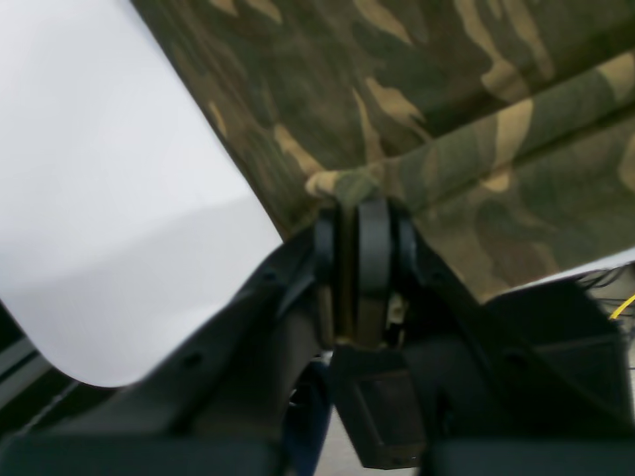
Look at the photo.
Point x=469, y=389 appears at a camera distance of 62 mm.
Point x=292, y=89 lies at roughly 186 mm from the camera.
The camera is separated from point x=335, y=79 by 179 mm.
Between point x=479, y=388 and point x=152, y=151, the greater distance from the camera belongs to point x=152, y=151.
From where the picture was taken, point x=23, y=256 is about 285 mm away.
